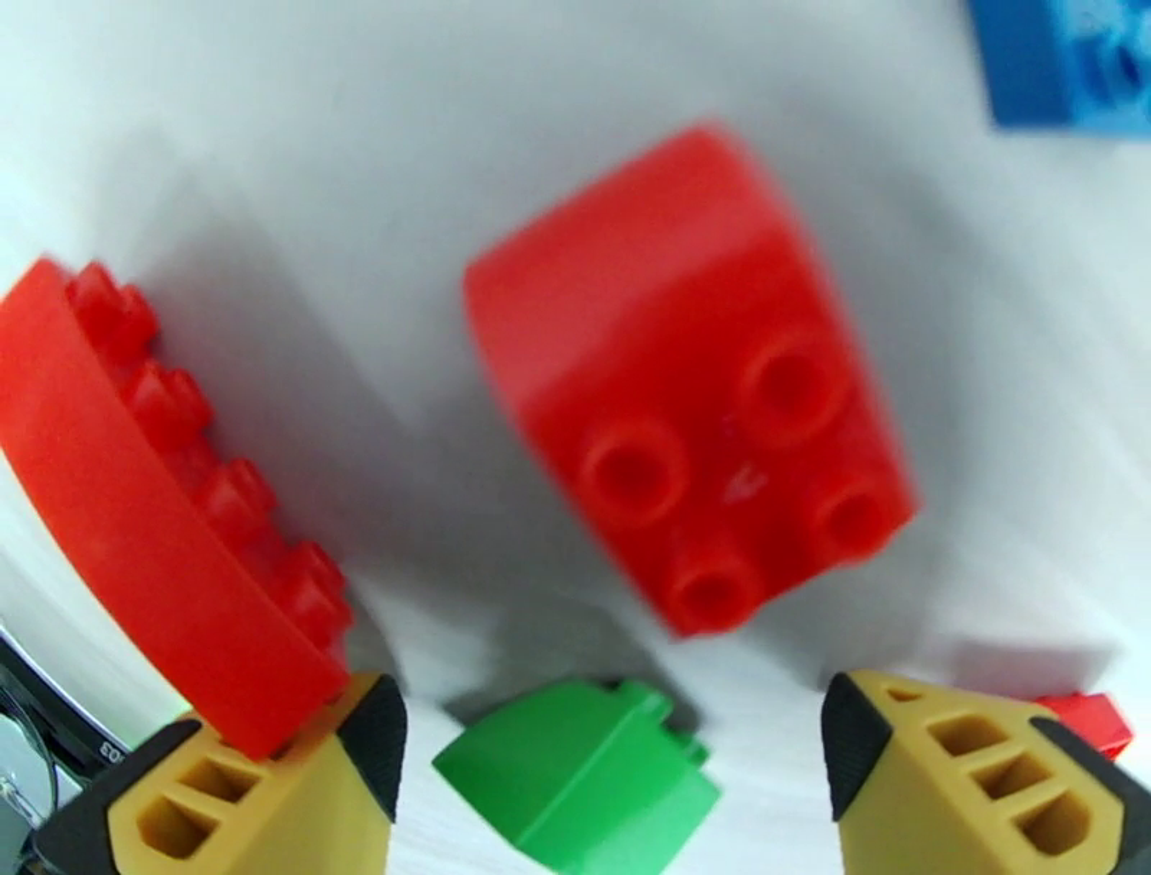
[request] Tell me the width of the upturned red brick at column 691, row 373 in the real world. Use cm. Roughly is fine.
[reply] 3
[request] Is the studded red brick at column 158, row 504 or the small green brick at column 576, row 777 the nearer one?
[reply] studded red brick
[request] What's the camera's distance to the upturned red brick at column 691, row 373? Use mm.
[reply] 54
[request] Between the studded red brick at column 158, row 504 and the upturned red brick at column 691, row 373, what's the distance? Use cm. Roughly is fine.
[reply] 6
